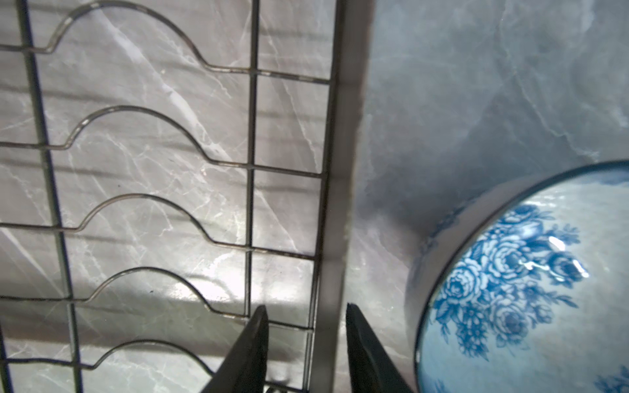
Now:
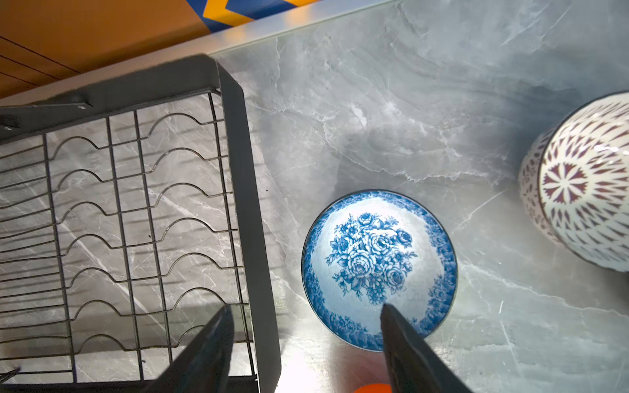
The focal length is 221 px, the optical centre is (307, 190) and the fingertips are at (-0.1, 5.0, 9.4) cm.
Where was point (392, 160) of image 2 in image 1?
[589, 125]
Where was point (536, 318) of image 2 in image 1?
out of view
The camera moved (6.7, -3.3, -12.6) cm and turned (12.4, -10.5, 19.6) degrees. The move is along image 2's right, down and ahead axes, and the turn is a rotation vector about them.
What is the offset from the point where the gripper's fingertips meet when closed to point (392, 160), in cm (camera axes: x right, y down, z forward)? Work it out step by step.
Same point in image 1: (589, 125)
Lens distortion: small
With the camera's turn undone = (589, 125) rotated by (-12.4, 10.5, -19.6) degrees = (645, 50)
Shift in x = 645 − 392 = 253 px
Pixels from centre = 645 − 307 = 338 px
Depth = (focal length × move right − pixels from centre × move ahead) / shift = (221 × 6.7 − 338 × (-12.6)) / 253 = (1480.7 − (-4258.8)) / 253 = 5739.5 / 253 = 22.7 cm
Right of the camera ≈ 8.8 cm
Down from the camera ≈ -2.9 cm
Offset = (right, down, depth) − fingertips = (8.8, -2.9, 22.7) − (-0.1, 5.0, 9.4) = (8.9, -7.9, 13.3) cm
Is that point where the fingertips would close? no
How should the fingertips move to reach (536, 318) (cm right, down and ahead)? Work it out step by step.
Same point in image 1: out of view, so can't triangulate
Depth by eye ≈ 20.5 cm
Right of the camera ≈ 21.4 cm
Down from the camera ≈ 11.2 cm
Offset = (right, down, depth) − fingertips = (21.4, 11.2, 20.5) − (-0.1, 5.0, 9.4) = (21.5, 6.2, 11.1) cm
Is that point where the fingertips would close? no
